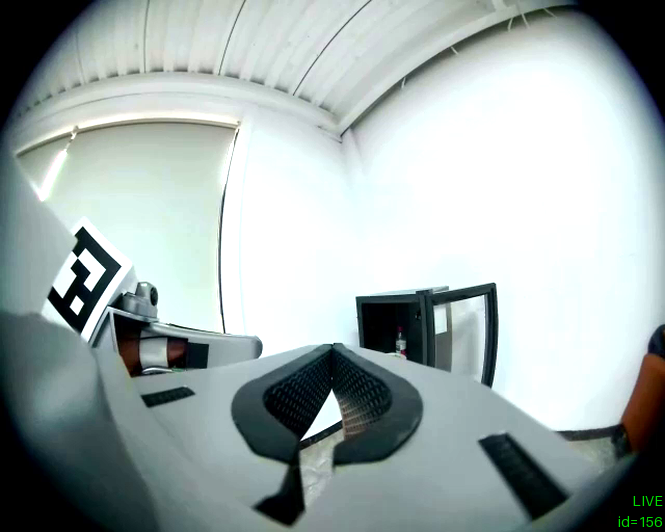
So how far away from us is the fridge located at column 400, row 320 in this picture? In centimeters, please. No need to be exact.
90 centimeters

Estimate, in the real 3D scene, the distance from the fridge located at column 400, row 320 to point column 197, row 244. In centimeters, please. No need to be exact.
125 centimeters

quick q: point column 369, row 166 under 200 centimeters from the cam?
Yes

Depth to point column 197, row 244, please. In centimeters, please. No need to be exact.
69 centimeters

